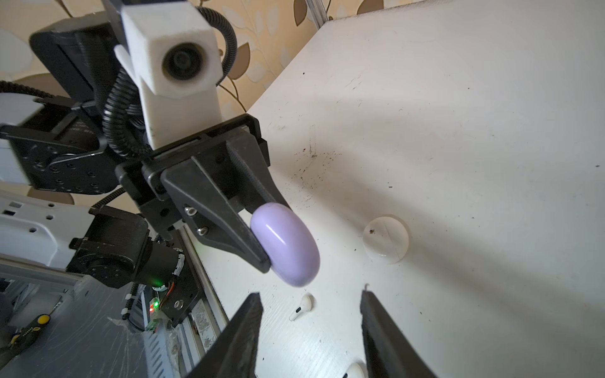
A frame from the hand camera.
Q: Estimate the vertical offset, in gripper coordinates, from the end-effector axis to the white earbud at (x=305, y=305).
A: Down: 14.3 centimetres
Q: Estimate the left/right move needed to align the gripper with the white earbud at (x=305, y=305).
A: Left: 0.3 centimetres
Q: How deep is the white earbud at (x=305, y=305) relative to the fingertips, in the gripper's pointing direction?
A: 10.3 centimetres
